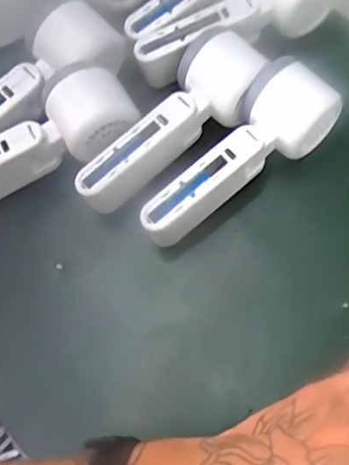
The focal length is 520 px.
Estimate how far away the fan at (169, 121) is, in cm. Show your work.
Edge pixels: (245, 40), (96, 211)
True size ≈ 16.3 cm
Apparent size = √((245 − 96)² + (211 − 40)²) = 227 px
Depth = focal length × true size ÷ apparent size = 520 × 16.3 ÷ 227 = 37.3 cm
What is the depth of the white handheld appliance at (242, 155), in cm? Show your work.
Edge pixels: (315, 73), (160, 246)
True size ≈ 16.6 cm
Apparent size = √((315 − 160)² + (246 − 73)²) = 232 px
Depth = focal length × true size ÷ apparent size = 520 × 16.6 ÷ 232 = 37.2 cm
